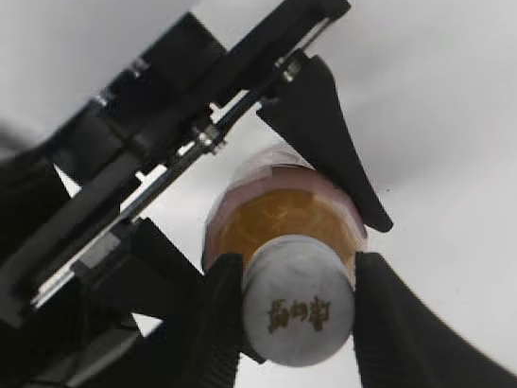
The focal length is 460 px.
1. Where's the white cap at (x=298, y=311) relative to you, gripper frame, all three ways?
1 millimeter to the left, 1 millimeter down and 8 millimeters back
